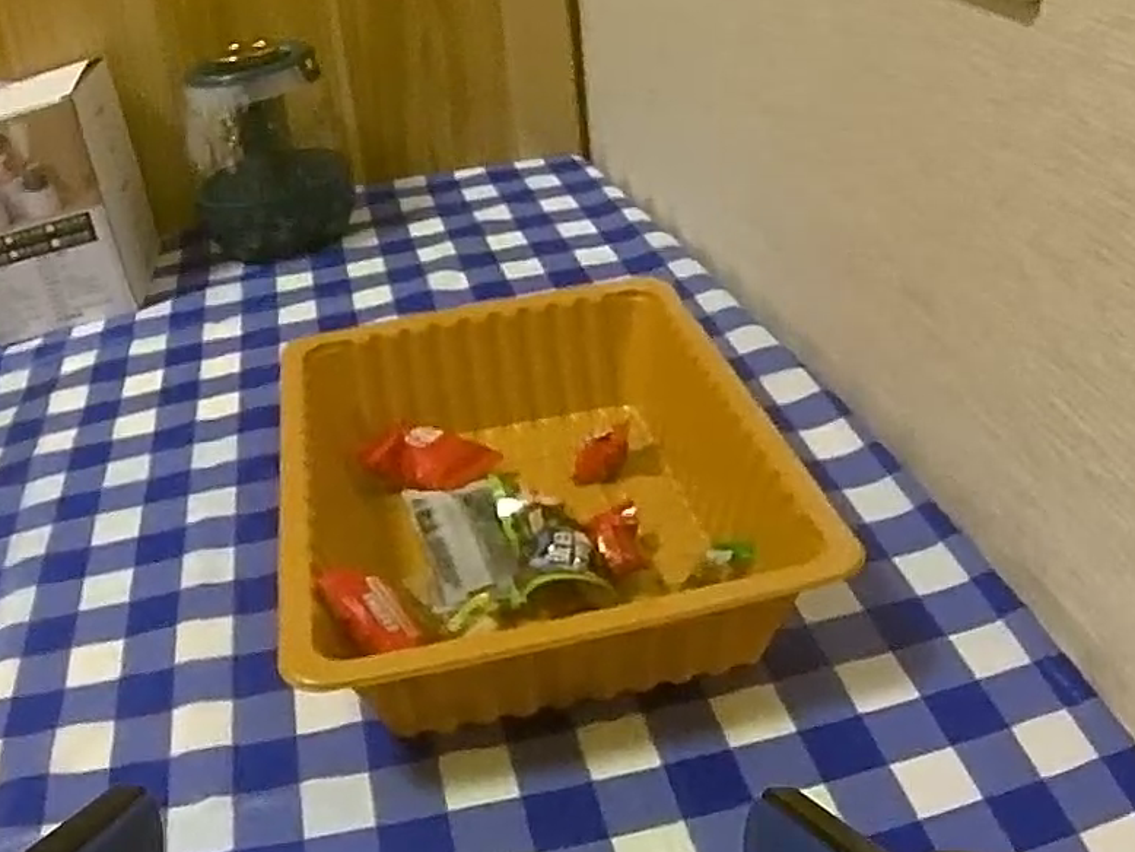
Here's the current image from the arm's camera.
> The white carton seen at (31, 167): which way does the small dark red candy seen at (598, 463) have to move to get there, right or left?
left
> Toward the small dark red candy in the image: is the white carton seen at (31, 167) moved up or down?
down
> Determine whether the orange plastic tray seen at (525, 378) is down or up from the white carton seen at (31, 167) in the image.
down
